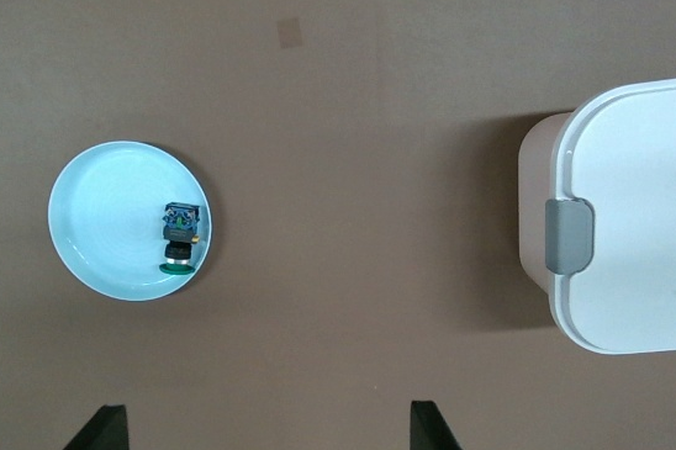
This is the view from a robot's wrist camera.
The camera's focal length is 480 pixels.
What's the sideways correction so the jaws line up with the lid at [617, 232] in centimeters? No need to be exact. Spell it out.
Right: twenty-seven centimetres.
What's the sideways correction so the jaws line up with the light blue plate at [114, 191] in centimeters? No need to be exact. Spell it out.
Left: twenty-one centimetres.
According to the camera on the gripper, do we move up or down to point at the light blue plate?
Up.
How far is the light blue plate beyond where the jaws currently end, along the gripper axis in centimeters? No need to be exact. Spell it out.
Thirty-nine centimetres.
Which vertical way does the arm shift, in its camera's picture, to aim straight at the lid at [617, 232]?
Up.
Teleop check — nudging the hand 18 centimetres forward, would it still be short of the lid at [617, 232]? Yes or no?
Yes.
